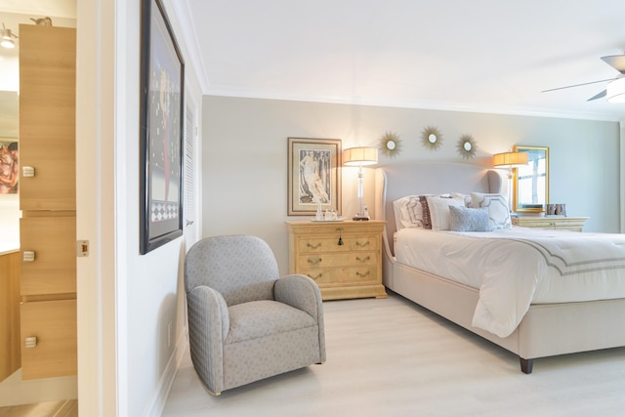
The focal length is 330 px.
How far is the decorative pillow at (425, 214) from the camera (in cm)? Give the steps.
Endpoints: (423, 195), (427, 229)
Physical size ≈ 39.2 cm
Apparent size = √((427 - 423)² + (229 - 195)²) = 34 px
Distance = focal length × physical size / apparent size = 330 × 39.2 / 34 = 380.5 cm
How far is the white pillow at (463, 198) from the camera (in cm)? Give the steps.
Endpoints: (451, 192), (469, 206)
Physical size ≈ 28.1 cm
Apparent size = √((469 - 451)² + (206 - 192)²) = 23 px
Distance = focal length × physical size / apparent size = 330 × 28.1 / 23 = 403.2 cm
